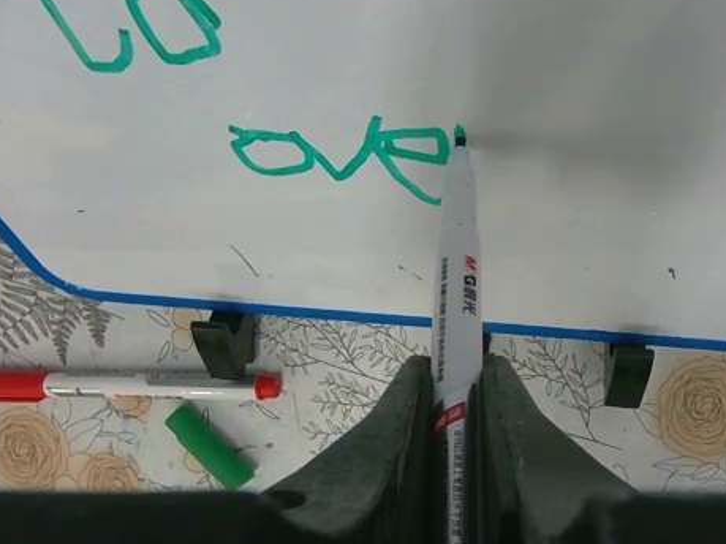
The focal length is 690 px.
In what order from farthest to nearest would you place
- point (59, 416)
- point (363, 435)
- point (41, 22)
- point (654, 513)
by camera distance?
point (59, 416) → point (41, 22) → point (363, 435) → point (654, 513)

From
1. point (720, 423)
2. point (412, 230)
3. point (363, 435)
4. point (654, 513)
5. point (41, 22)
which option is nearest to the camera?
point (654, 513)

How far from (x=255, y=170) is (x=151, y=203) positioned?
1.73 inches

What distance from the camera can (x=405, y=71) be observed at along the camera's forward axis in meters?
0.166

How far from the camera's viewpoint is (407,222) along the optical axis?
213 mm

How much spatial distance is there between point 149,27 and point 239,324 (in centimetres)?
12.7

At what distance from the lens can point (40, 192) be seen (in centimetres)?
23.8

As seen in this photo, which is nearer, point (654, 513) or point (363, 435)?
point (654, 513)

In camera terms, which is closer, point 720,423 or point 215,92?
point 215,92

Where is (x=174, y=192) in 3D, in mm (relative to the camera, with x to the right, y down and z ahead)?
(-57, -25, 223)

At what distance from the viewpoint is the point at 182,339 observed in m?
0.298

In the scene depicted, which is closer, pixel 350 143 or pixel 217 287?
pixel 350 143

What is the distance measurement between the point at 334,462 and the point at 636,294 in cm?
16.4

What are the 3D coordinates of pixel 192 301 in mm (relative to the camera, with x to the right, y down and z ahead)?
(-66, 12, 283)

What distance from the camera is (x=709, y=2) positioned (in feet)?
0.432

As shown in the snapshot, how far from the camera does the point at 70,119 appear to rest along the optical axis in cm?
20.6

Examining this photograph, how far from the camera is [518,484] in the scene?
7.8 centimetres

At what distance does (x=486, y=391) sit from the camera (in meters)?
0.117

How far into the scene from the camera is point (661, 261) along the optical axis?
203 millimetres

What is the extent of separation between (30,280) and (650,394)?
0.862ft

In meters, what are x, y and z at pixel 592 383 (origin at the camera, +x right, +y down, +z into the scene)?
(0.090, 0.044, 0.258)

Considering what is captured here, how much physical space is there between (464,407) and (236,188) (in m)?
0.122
